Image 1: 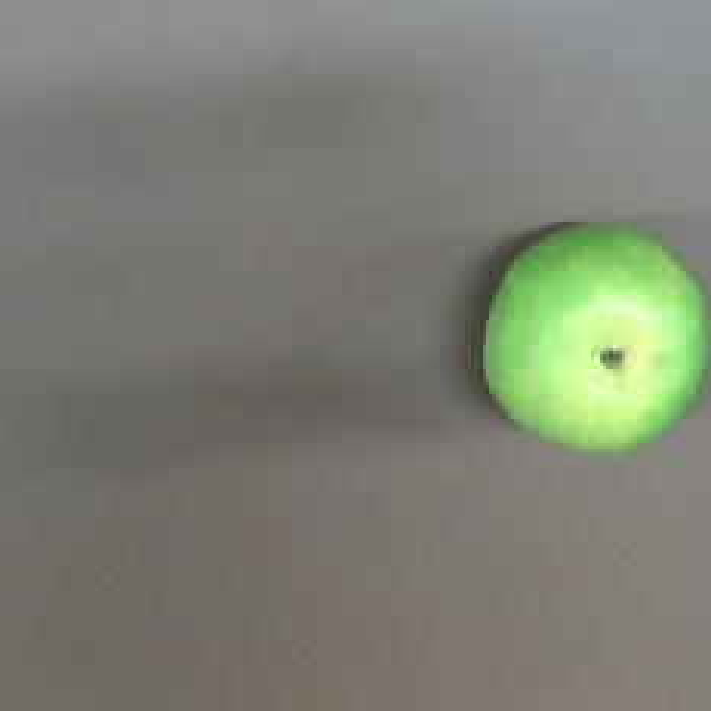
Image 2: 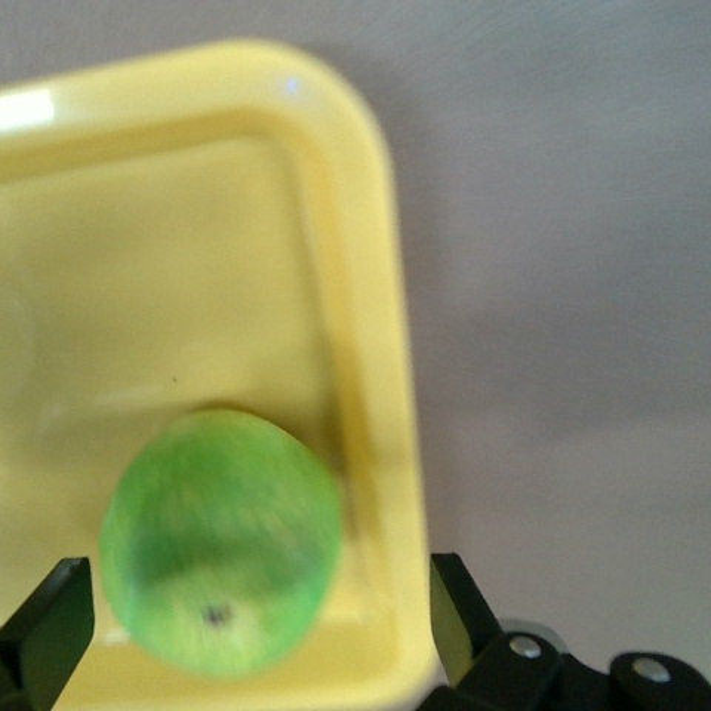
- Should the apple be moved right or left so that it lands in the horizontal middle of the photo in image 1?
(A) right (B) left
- (B)
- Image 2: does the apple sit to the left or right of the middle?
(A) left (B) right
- (A)
